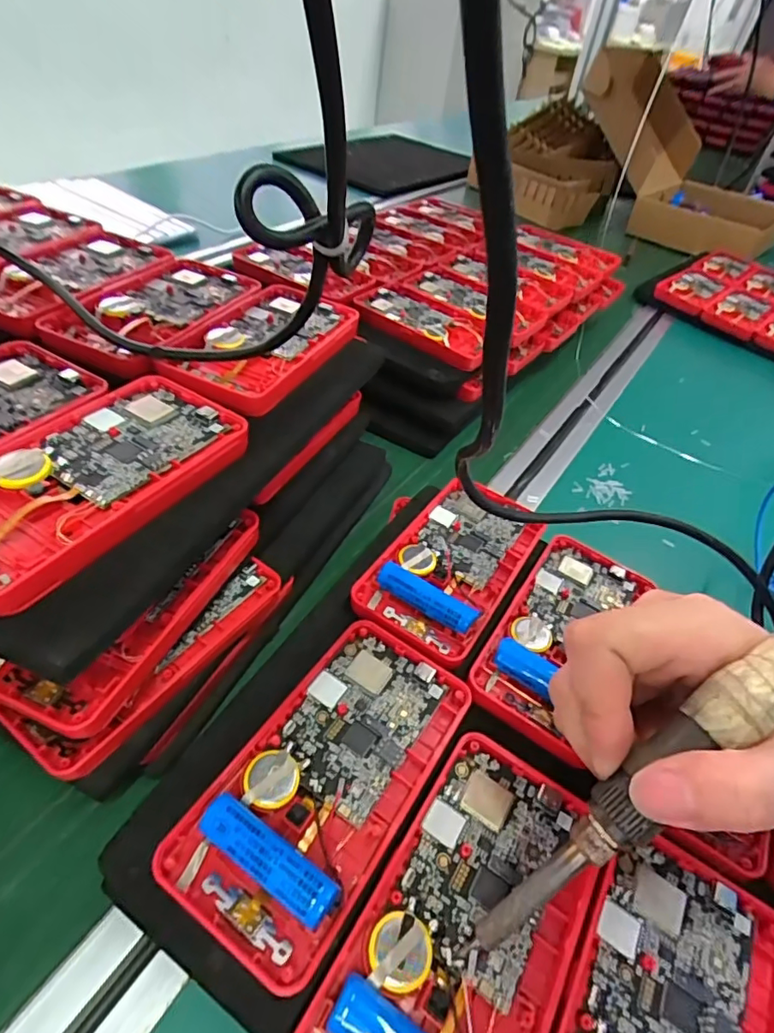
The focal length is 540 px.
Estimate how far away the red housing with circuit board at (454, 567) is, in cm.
28.3
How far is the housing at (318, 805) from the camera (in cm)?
20.4
